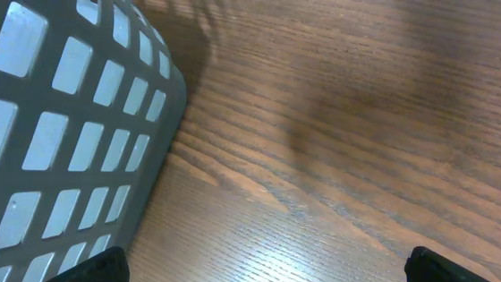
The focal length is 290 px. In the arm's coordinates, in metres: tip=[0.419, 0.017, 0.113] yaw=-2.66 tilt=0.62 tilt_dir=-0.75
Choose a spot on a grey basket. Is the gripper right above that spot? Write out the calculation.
Grey basket: at (81, 93)
Spot straight below the gripper: (299, 228)
Gap right in the picture ≈ -0.081 m
Gap up in the picture ≈ 0.065 m
Picture right, in the arm's axes = (cos(yaw), sin(yaw)) = (cos(-2.66), sin(-2.66)) = (-0.886, -0.463)
Picture up, in the arm's axes = (-sin(yaw), cos(yaw)) = (0.463, -0.886)
Move = gap right · picture right + gap up · picture up = -0.081 · (-0.886, -0.463) + 0.065 · (0.463, -0.886) = (0.102, -0.020) m
Goal = tip + move = (0.419, 0.017) + (0.102, -0.020) = (0.521, -0.003) m
Length of the move = √(0.102² + (-0.020)²) = 0.104 m
Lined up (within 0.02 m)? 0.104 ≥ 0.02, so no
